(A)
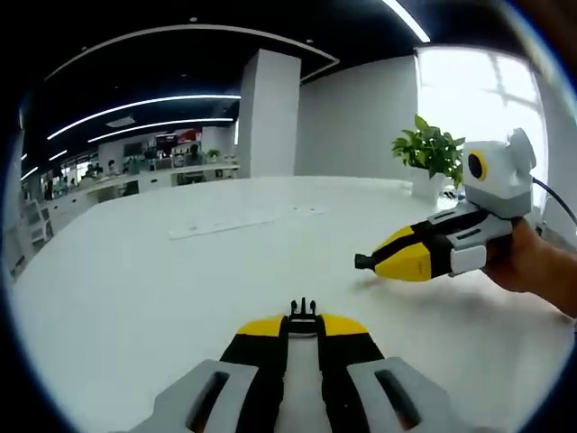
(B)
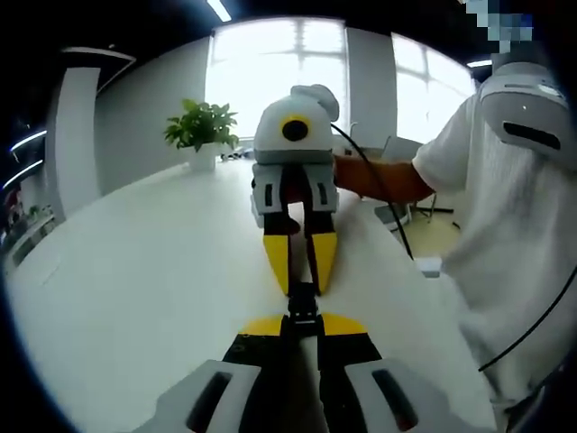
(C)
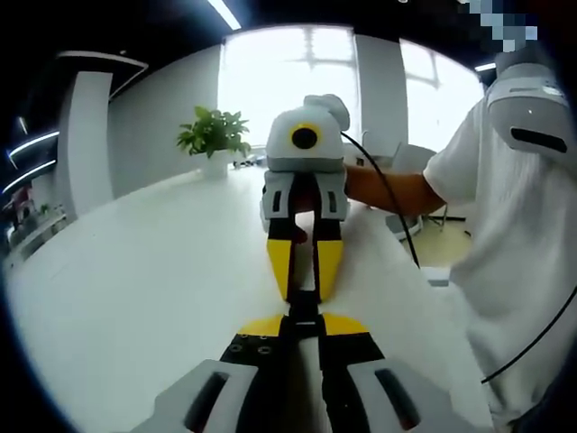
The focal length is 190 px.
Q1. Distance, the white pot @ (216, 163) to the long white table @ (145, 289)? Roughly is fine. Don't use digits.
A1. seventy-five centimetres

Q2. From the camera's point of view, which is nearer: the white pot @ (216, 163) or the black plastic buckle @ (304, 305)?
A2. the black plastic buckle

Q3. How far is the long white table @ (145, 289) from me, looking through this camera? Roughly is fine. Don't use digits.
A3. fourteen centimetres

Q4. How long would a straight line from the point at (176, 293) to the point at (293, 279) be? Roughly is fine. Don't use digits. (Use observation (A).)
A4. eleven centimetres

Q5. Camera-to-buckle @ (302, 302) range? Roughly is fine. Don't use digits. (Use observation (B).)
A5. thirteen centimetres

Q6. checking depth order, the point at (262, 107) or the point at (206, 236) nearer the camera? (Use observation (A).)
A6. the point at (206, 236)

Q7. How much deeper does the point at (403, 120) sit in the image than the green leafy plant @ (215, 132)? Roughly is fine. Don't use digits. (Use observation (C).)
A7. one hundred fifteen centimetres

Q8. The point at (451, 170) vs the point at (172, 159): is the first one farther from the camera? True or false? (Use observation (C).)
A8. false

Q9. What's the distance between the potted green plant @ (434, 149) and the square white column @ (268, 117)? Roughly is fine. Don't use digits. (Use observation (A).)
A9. two hundred twenty-eight centimetres

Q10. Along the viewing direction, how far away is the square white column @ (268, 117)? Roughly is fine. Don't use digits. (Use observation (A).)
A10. two hundred twenty-nine centimetres

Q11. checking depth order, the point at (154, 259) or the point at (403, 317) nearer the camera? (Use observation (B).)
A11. the point at (403, 317)

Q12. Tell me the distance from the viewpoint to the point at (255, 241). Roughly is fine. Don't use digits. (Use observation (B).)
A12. twenty-two centimetres

